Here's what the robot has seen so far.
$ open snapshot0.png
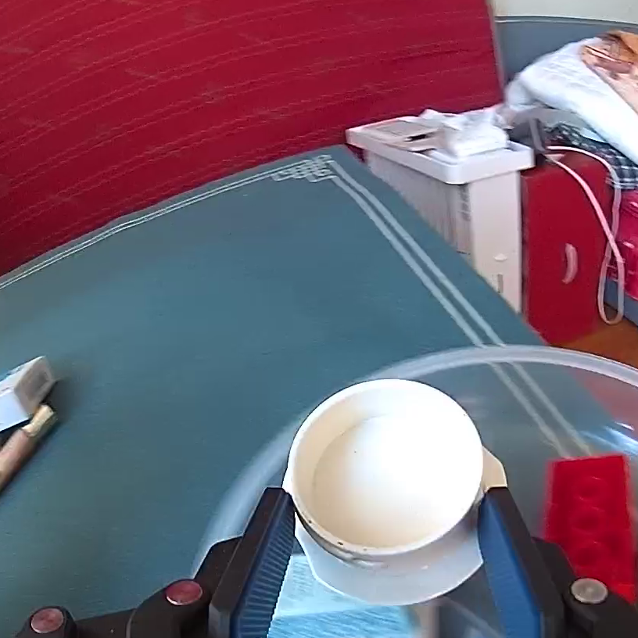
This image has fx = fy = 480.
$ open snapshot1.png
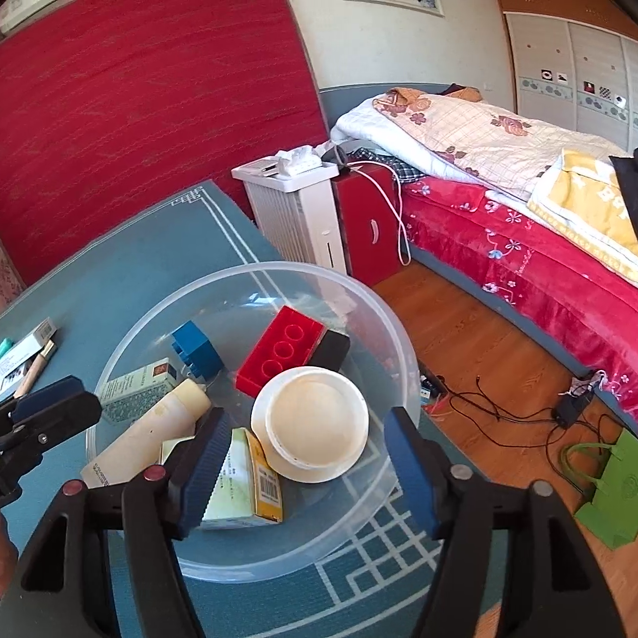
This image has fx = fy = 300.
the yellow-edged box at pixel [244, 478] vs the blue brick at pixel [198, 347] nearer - The yellow-edged box
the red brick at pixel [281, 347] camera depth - 18.7 centimeters
